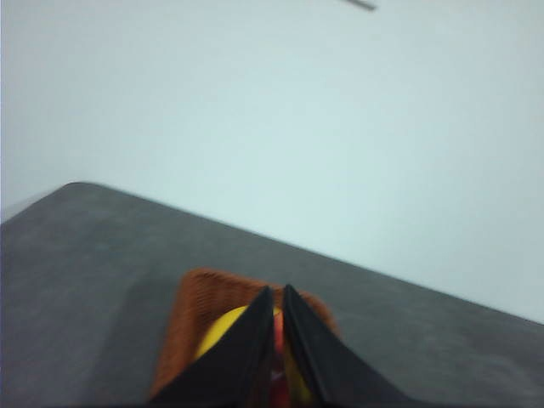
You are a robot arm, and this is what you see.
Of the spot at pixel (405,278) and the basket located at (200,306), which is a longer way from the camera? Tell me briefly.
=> The spot at pixel (405,278) is further away.
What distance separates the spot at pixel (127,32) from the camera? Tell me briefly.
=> About 658 mm from the camera.
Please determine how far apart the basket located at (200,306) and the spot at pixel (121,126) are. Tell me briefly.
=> Straight line: 408 mm.
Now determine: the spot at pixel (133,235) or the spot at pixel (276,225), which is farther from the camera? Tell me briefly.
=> The spot at pixel (276,225) is further away.
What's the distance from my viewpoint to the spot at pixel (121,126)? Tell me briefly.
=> 716 mm or so.
